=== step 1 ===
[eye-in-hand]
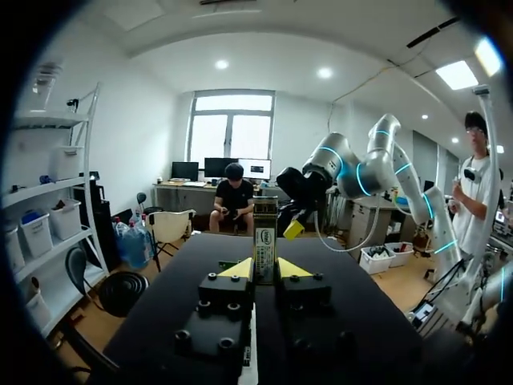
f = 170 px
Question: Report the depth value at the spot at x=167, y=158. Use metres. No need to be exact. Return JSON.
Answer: {"estimate_m": 2.8}

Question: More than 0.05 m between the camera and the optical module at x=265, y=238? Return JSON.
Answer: {"estimate": true}

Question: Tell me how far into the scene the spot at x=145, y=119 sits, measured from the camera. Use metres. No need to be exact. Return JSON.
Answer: {"estimate_m": 2.0}

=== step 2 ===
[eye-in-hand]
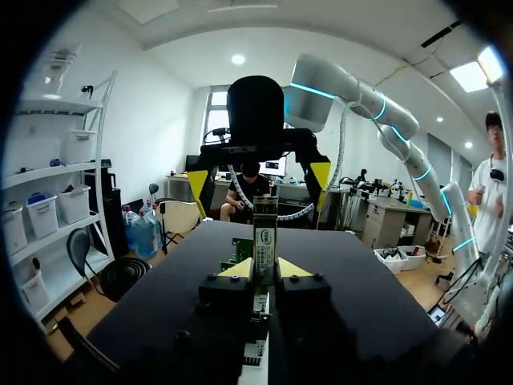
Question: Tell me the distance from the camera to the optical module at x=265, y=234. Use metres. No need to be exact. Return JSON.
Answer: {"estimate_m": 0.1}

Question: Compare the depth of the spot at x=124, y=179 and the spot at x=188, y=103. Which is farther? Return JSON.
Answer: {"estimate": "spot at x=188, y=103"}

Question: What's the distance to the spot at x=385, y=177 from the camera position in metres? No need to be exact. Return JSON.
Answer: {"estimate_m": 2.7}

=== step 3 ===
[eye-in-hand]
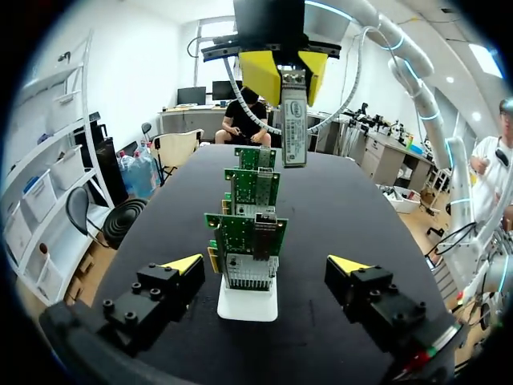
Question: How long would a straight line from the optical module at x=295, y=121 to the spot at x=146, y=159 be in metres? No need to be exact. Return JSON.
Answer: {"estimate_m": 1.8}

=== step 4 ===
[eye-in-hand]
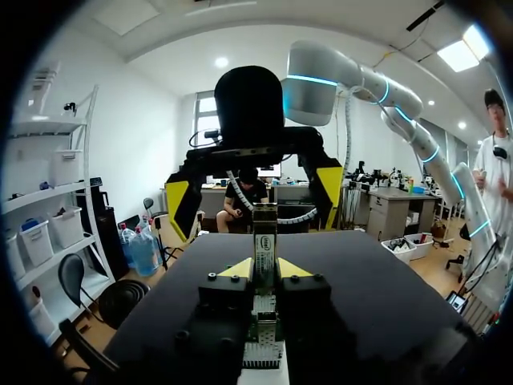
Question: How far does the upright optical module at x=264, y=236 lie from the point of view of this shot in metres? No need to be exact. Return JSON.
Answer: {"estimate_m": 0.1}

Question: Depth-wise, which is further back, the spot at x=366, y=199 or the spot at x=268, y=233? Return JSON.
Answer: {"estimate": "spot at x=366, y=199"}

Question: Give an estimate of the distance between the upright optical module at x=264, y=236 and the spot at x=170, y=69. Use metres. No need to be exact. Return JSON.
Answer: {"estimate_m": 2.9}

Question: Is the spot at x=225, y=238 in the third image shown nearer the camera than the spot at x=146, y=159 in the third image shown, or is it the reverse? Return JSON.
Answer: {"estimate": "spot at x=225, y=238 in the third image shown"}

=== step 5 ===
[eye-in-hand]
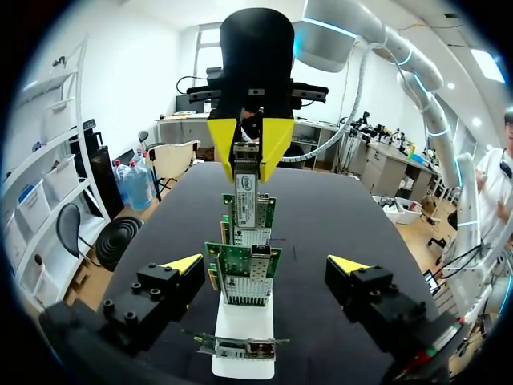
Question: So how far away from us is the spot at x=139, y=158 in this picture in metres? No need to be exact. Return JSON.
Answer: {"estimate_m": 1.5}

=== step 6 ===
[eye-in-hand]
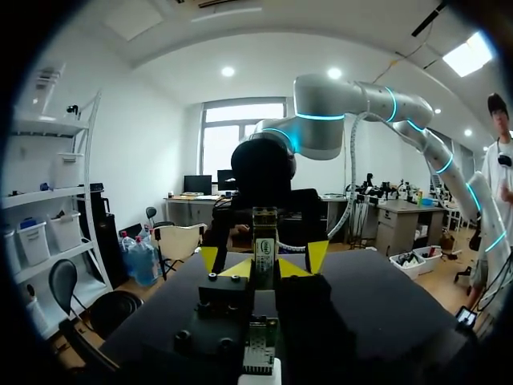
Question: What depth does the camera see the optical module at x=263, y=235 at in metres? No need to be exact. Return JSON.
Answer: {"estimate_m": 0.1}

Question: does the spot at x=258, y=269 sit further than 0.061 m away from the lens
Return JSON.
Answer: {"estimate": true}

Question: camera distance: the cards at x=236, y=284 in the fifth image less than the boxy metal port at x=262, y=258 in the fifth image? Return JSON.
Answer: {"estimate": false}

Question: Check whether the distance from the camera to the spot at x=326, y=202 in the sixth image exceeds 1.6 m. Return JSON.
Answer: {"estimate": true}

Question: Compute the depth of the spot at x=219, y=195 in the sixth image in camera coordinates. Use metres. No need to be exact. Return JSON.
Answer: {"estimate_m": 2.8}

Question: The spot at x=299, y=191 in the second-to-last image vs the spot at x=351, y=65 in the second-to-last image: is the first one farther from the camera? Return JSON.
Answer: {"estimate": false}

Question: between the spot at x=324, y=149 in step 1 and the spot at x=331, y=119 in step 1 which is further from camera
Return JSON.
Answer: {"estimate": "spot at x=331, y=119 in step 1"}

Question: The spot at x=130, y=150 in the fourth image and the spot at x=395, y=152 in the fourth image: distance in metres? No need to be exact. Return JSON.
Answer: {"estimate_m": 4.4}

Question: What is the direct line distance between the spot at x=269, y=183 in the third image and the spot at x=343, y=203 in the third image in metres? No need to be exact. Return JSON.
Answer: {"estimate_m": 0.3}

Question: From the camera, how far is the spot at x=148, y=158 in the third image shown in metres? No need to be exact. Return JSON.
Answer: {"estimate_m": 1.4}

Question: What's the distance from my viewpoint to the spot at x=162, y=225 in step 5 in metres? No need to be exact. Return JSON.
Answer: {"estimate_m": 0.3}

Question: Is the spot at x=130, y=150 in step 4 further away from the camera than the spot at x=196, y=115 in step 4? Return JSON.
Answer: {"estimate": false}

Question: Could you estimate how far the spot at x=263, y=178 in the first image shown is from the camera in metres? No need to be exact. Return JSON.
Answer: {"estimate_m": 2.9}

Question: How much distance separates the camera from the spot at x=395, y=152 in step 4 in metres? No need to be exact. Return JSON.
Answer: {"estimate_m": 2.4}

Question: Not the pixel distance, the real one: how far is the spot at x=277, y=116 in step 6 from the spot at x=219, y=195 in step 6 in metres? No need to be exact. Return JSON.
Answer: {"estimate_m": 1.8}

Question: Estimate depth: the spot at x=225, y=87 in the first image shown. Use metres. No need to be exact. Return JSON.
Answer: {"estimate_m": 2.7}

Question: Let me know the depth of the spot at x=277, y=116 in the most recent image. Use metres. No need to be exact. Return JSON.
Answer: {"estimate_m": 2.9}

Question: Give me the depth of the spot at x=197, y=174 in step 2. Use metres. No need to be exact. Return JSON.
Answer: {"estimate_m": 0.2}

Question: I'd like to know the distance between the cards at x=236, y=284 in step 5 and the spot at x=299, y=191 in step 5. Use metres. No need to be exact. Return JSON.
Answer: {"estimate_m": 0.4}

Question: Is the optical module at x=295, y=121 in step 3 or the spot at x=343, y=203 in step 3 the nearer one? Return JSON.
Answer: {"estimate": "optical module at x=295, y=121 in step 3"}

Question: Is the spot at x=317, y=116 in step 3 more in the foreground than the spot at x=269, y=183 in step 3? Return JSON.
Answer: {"estimate": false}

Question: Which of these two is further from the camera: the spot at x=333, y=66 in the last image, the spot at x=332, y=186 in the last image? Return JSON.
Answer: {"estimate": "spot at x=332, y=186 in the last image"}

